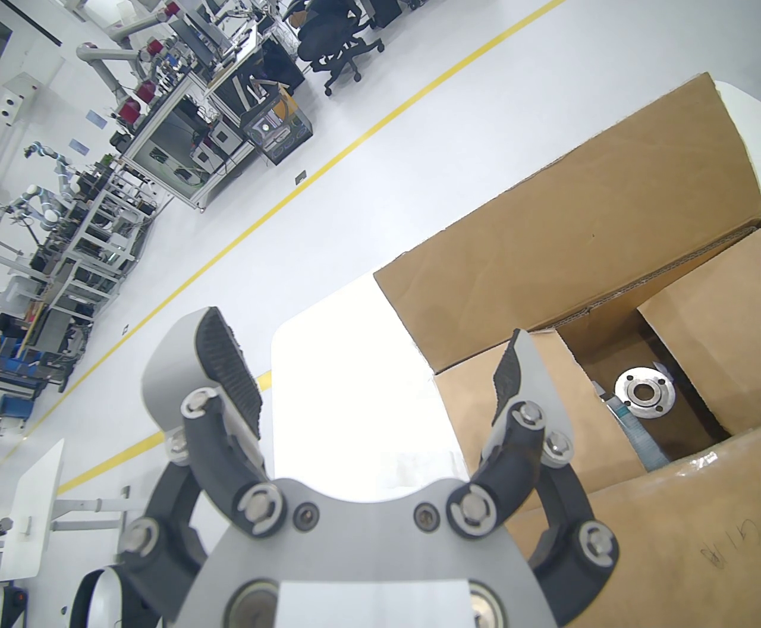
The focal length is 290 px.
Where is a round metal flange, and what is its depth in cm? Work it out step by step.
Pixel: (645, 391)
Endpoints: (627, 370), (665, 413)
Size in pixels = sqrt((665 - 627)^2 + (413 - 370)^2) = 57 px
Physical size: about 5.8 cm
Depth = focal length * physical size / size in pixels = 290 * 5.8 / 57 = 29.5 cm
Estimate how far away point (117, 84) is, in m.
2.41
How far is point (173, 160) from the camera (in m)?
2.72
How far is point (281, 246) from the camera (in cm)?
198.9
